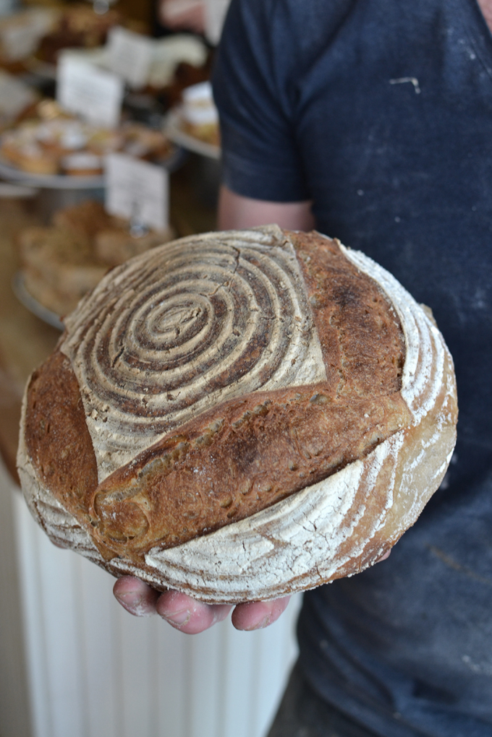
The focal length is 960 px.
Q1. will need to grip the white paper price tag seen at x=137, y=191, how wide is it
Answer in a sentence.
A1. It's about 84 millimeters across.

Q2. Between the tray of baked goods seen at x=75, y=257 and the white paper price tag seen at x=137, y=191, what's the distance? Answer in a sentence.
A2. It's about 108 millimeters.

